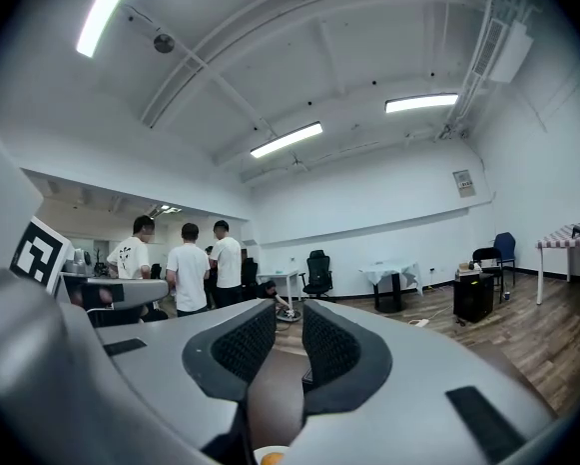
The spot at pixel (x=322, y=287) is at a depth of 288.1 cm.
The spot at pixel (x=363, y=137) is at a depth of 275.2 cm.
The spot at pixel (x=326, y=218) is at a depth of 339.1 cm.
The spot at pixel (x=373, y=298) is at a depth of 277.8 cm.
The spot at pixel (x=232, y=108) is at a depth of 201.3 cm.
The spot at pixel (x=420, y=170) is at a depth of 249.5 cm.
